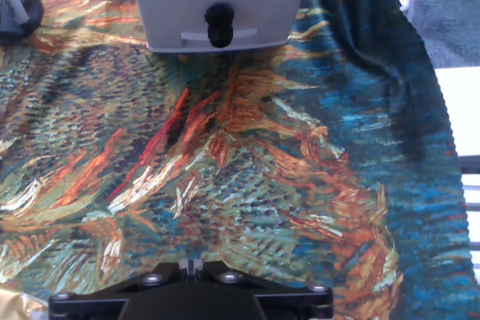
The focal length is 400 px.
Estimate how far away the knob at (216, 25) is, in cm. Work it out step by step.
Physical size ~ 2.3 cm
Edges: (208, 25), (231, 25)
Size in the image = 231 - 208 = 23 px
Depth = focal length * physical size / size in the image = 400 * 2.3 / 23 = 40.0 cm
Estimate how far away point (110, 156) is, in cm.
44.2
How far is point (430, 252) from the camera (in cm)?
40.2
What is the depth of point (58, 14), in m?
0.503
